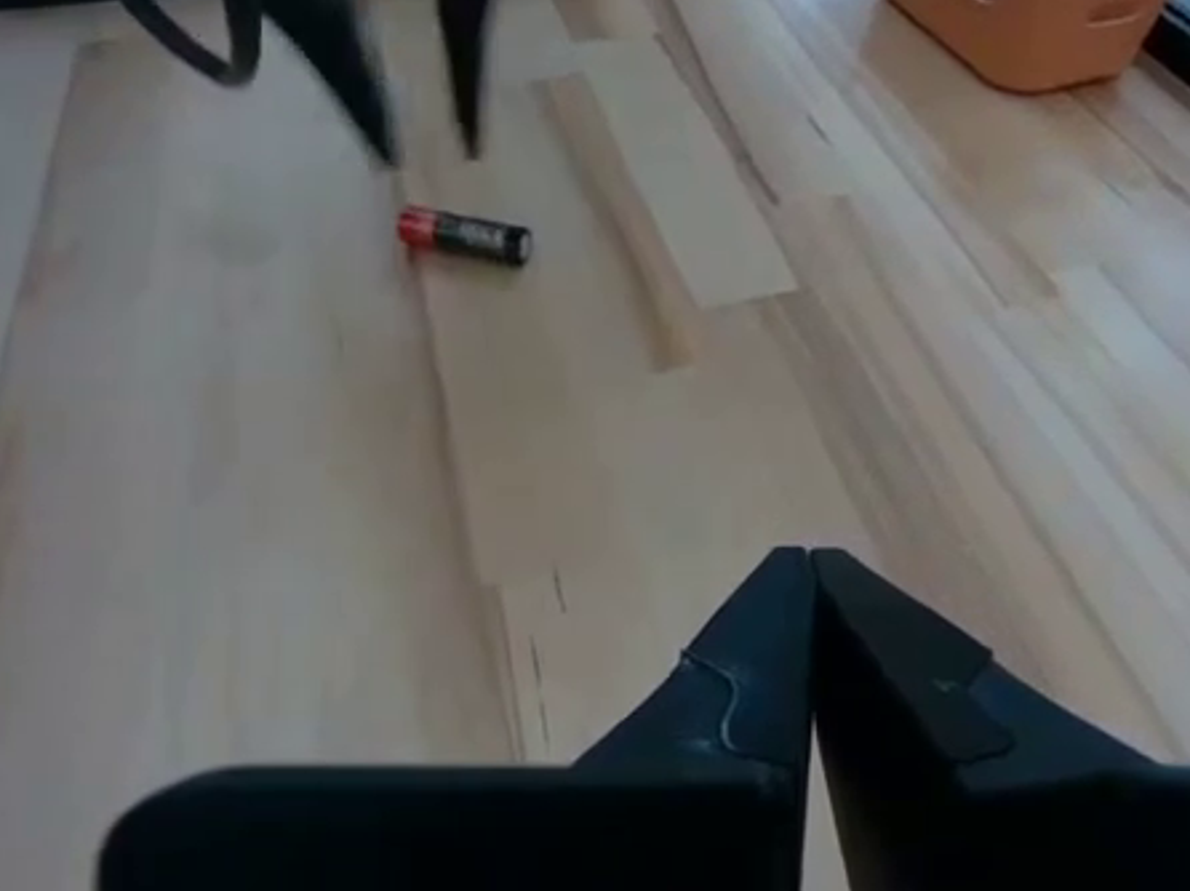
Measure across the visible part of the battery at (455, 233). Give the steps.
Real size ≈ 5.1 cm
Edges: (399, 224), (531, 247)
Apparent size = √((531 - 399)² + (247 - 224)²) = 134 px
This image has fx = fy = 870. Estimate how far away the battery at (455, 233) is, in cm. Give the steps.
Distance = focal length · real size / apparent size = 870 · 5.1 / 134 = 33.1 cm
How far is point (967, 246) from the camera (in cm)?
34.7
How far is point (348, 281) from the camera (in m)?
0.317
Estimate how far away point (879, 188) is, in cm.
37.0
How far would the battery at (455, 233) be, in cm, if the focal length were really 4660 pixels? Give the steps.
Distance = focal length · real size / apparent size = 4660 · 5.1 / 134 = 177.4 cm
